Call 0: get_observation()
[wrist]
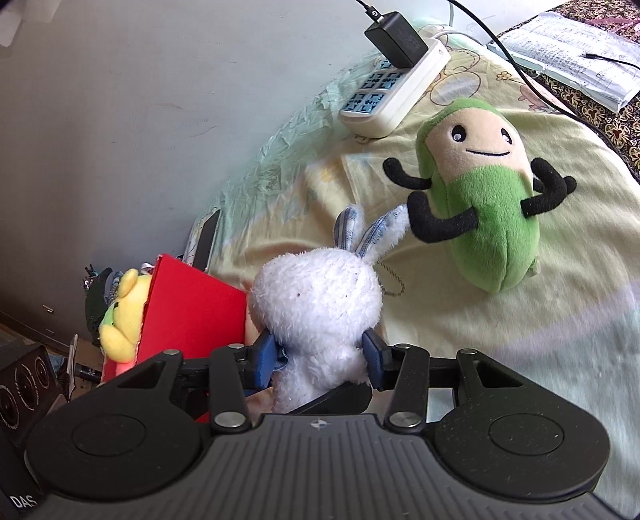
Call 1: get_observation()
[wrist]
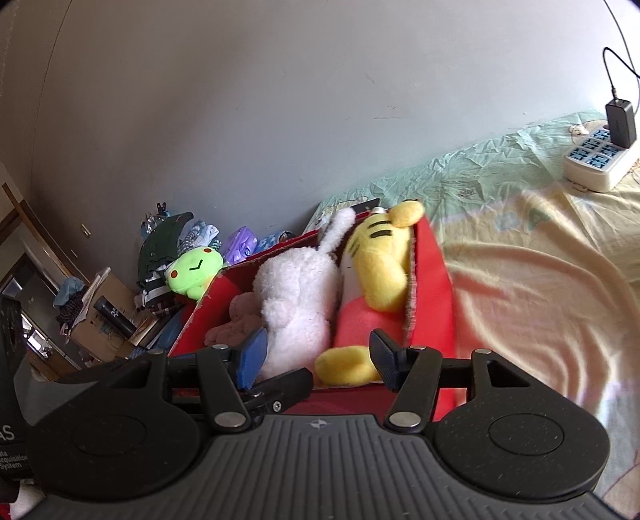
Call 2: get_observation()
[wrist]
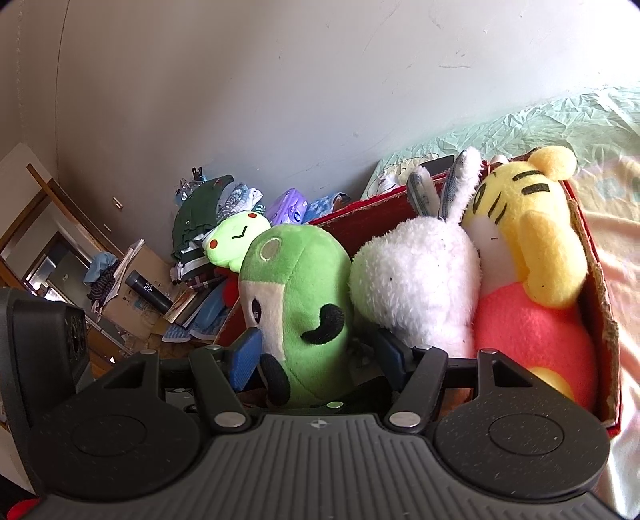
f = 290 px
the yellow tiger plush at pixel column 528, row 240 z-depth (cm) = 11.0
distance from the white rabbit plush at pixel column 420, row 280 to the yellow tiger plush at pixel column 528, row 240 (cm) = 5.5
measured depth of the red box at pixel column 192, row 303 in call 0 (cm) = 31.7
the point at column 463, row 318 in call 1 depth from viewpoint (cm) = 28.4
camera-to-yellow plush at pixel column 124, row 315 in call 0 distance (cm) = 26.2
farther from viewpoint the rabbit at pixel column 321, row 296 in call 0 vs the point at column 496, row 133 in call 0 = point at column 496, row 133 in call 0
